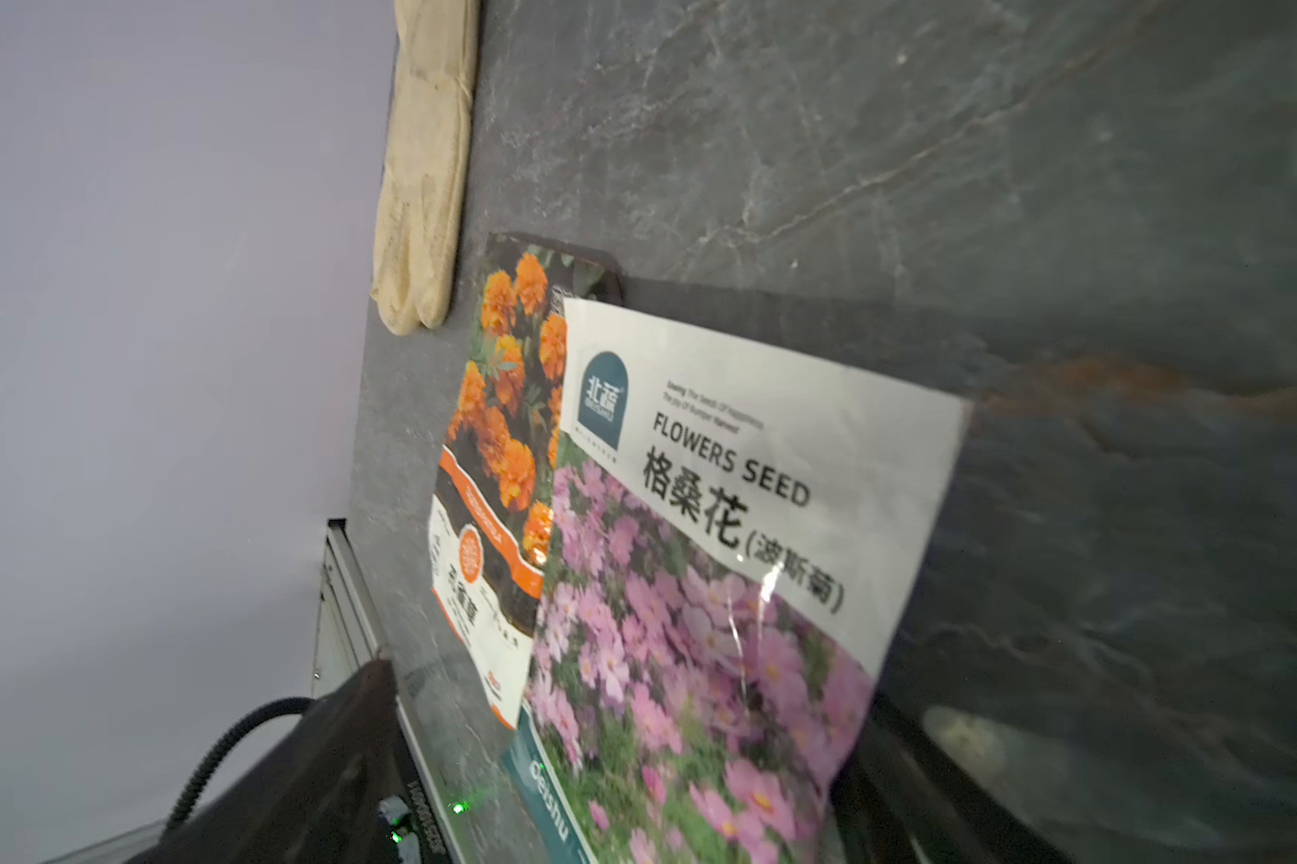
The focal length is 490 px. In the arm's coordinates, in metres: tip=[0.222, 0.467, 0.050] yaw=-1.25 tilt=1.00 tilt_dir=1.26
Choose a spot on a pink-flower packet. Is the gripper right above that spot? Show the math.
Pink-flower packet: at (701, 632)
Going straight down, the gripper lands at: (707, 654)
Gap right in the image ≈ -0.002 m
Gap up in the image ≈ 0.005 m
Image right, in the arm's axes = (cos(yaw), sin(yaw)) = (cos(-1.25), sin(-1.25)) = (0.315, -0.949)
Image up, in the arm's axes = (-sin(yaw), cos(yaw)) = (0.949, 0.315)
Move = gap right × image right + gap up × image up = -0.002 × (0.315, -0.949) + 0.005 × (0.949, 0.315) = (0.004, 0.003) m
Target = tip + move = (0.222, 0.467) + (0.004, 0.003) = (0.226, 0.470) m
Length of the move = √(0.004² + 0.003²) = 0.005 m
Lined up (within 0.02 m)? 0.005 < 0.02, so yes
